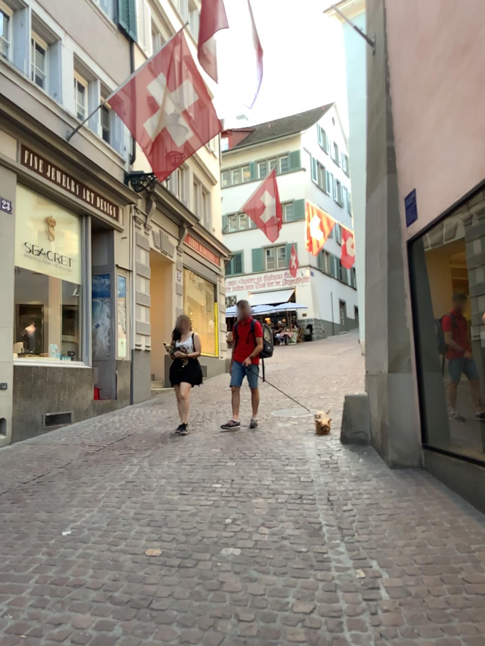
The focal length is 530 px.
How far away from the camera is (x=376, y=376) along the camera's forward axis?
16.2 feet

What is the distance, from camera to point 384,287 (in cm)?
491

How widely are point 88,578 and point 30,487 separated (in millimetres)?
1845

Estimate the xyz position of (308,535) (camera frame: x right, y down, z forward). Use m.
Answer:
(0.40, 1.32, 3.22)

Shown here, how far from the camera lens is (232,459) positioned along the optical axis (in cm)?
500

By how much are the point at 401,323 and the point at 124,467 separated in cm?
280

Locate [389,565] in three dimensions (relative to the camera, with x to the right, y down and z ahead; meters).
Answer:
(0.77, 1.31, 2.81)

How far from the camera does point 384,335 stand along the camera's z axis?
4828mm

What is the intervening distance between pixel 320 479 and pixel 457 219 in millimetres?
2299

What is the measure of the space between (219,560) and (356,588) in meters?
0.74

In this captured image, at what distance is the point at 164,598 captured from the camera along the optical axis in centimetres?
251

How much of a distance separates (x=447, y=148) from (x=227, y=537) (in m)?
3.05

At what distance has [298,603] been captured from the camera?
248 cm

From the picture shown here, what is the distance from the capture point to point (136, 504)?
12.5 feet

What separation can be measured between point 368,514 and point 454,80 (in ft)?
9.83

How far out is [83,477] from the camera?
4.51 metres

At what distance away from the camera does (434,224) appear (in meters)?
4.20

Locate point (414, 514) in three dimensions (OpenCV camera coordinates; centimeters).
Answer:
(112, 129, 347)
